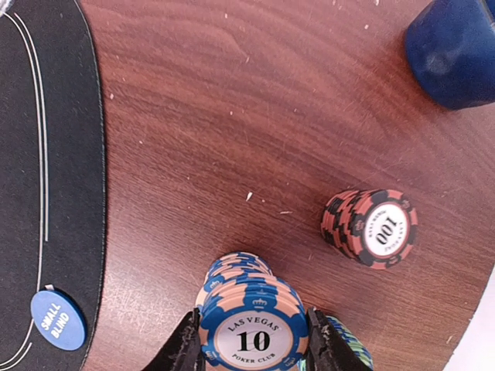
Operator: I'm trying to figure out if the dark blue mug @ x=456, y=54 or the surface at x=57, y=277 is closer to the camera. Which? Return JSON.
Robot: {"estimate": "dark blue mug @ x=456, y=54"}
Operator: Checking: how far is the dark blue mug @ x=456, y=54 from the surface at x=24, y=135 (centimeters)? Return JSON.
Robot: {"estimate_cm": 28.7}
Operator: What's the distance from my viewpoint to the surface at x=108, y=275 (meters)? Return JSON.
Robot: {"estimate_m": 0.142}
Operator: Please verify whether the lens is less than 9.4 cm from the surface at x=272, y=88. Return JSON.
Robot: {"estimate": false}
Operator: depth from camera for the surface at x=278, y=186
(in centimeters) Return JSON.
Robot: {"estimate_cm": 15.2}
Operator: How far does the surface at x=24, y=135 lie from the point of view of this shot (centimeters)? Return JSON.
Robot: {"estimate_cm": 13.4}
